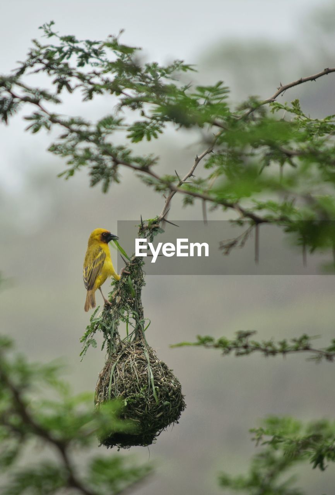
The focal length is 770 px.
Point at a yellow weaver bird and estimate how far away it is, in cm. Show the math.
Pixel: (97, 265)
Edge pixels: (86, 311), (102, 229)
Size in the image = sqrt((102 - 86)^2 + (311 - 229)^2) = 84 px
Actual size: about 13.6 cm
Distance from the camera = focal length * actual size / size in the image = 770 * 13.6 / 84 = 124.7 cm
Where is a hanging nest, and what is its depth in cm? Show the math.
Pixel: (134, 365)
Edge pixels: (129, 260), (148, 444)
Size in the image = sqrt((148 - 129)^2 + (444 - 260)^2) = 185 px
Actual size: about 26.1 cm
Distance from the camera = focal length * actual size / size in the image = 770 * 26.1 / 185 = 108.6 cm
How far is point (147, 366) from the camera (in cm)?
108.2
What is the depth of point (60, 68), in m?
0.852
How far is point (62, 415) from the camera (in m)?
0.683
